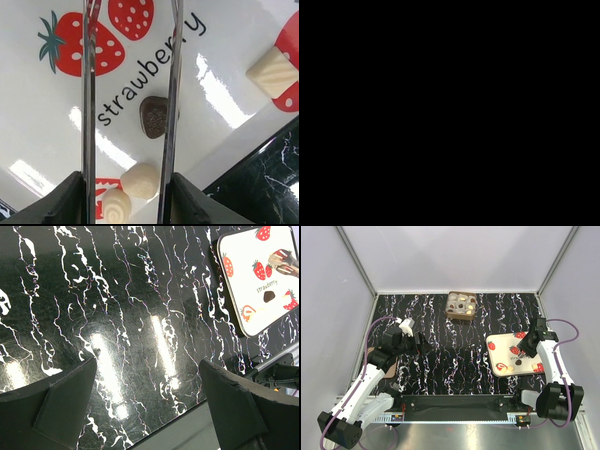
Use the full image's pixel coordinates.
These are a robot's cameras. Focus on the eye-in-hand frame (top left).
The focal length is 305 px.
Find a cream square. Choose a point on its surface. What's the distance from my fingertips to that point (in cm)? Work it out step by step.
Where the fingertips would meet: at (126, 179), depth ≈ 14.9 cm
Cream square: at (273, 72), depth ≈ 20.7 cm
Ahead = object depth − fingertip depth = 20.7 − 14.9 = 5.8 cm
Right of the fingertips ≈ 10.0 cm
Down from the fingertips ≈ -6.5 cm
Straight-line distance = √(ahead² + right² + down²) = √(5.8² + 10.0² + (-6.5)²) = 13.3 cm
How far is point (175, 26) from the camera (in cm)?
21.0
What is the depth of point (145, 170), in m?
0.26
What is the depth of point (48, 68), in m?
0.23
